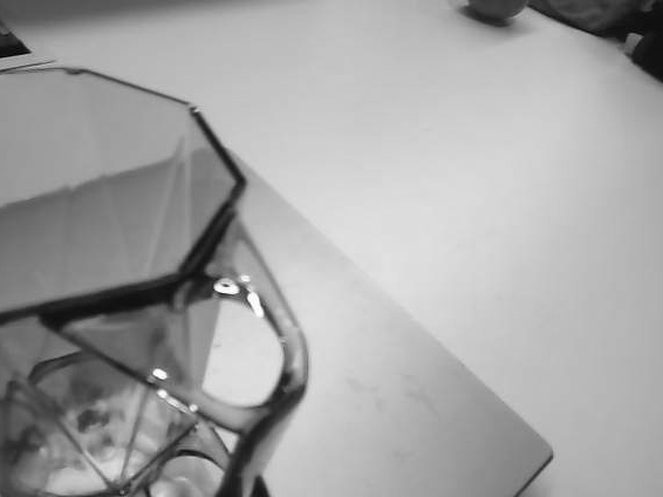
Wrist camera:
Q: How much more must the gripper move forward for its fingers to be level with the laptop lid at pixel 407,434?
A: Still 8.3 cm.
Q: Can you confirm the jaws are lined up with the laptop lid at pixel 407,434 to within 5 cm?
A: no
